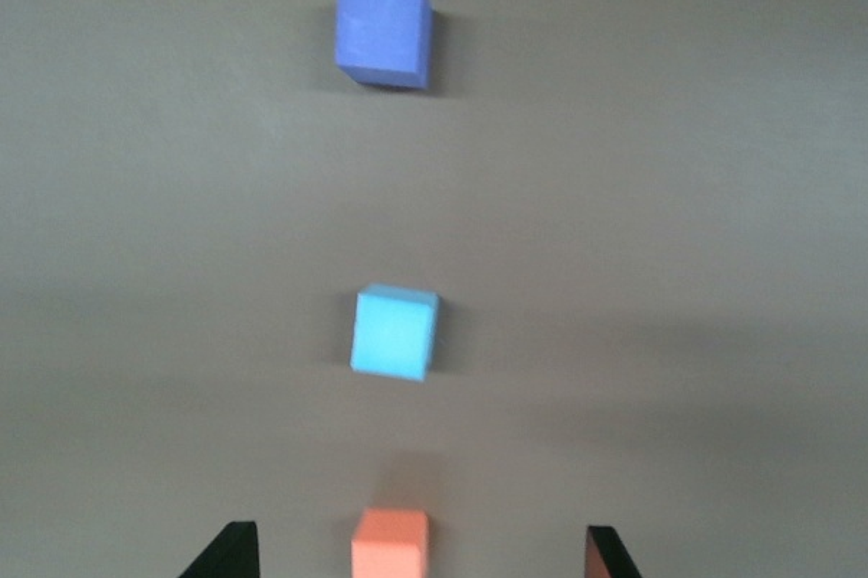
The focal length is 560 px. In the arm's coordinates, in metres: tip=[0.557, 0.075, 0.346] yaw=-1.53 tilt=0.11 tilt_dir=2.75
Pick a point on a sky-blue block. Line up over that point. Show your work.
Sky-blue block: pixel (395, 318)
Where the gripper would land: (465, 320)
Gap right in the image ~ -0.056 m
Gap up in the image ~ 0.012 m
Image right, in the arm's axes = (cos(yaw), sin(yaw)) = (cos(-1.53), sin(-1.53)) = (0.041, -0.999)
Image up, in the arm's axes = (-sin(yaw), cos(yaw)) = (0.999, 0.041)
Move = gap right * image right + gap up * image up = -0.056 * (0.041, -0.999) + 0.012 * (0.999, 0.041) = (0.010, 0.056) m
New position = tip + move = (0.557, 0.075) + (0.010, 0.056) = (0.567, 0.131) m
Length of the move = sqrt(0.010**2 + 0.056**2) = 0.057 m
Lined up already (within 0.02 m)? 0.057 >= 0.02, so no
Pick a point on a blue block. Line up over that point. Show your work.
Blue block: pixel (382, 23)
Where the gripper would land: (465, 320)
Gap right in the image ~ -0.054 m
Gap up in the image ~ 0.224 m
Image right, in the arm's axes = (cos(yaw), sin(yaw)) = (cos(-1.53), sin(-1.53)) = (0.041, -0.999)
Image up, in the arm's axes = (-sin(yaw), cos(yaw)) = (0.999, 0.041)
Move = gap right * image right + gap up * image up = -0.054 * (0.041, -0.999) + 0.224 * (0.999, 0.041) = (0.222, 0.063) m
New position = tip + move = (0.557, 0.075) + (0.222, 0.063) = (0.779, 0.138) m
Length of the move = sqrt(0.222**2 + 0.063**2) = 0.231 m
Lined up already (within 0.02 m)? 0.231 >= 0.02, so no
